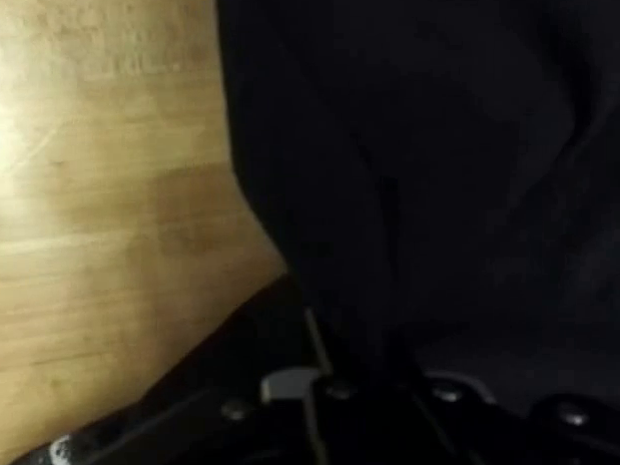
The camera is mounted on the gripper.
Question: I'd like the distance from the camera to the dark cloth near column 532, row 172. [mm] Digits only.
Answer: 220

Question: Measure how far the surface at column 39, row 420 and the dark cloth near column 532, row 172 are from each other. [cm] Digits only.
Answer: 16.3

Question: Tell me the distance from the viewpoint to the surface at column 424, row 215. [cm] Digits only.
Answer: 21.7

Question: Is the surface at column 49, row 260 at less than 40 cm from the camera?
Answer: yes

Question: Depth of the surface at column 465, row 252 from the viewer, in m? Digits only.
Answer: 0.223

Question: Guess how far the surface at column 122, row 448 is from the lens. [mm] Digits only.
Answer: 104

